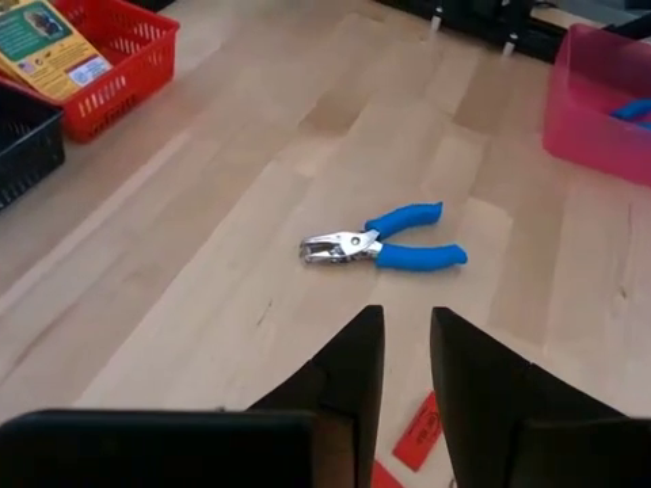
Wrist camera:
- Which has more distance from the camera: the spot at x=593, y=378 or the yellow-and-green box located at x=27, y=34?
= yellow-and-green box located at x=27, y=34
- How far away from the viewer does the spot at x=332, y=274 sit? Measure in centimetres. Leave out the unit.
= 35.9
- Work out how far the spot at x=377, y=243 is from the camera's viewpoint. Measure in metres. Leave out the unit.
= 0.366
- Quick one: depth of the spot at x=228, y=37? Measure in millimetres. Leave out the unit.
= 545
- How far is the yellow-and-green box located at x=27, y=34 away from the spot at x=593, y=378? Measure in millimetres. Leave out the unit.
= 542
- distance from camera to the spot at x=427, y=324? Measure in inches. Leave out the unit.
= 13.4
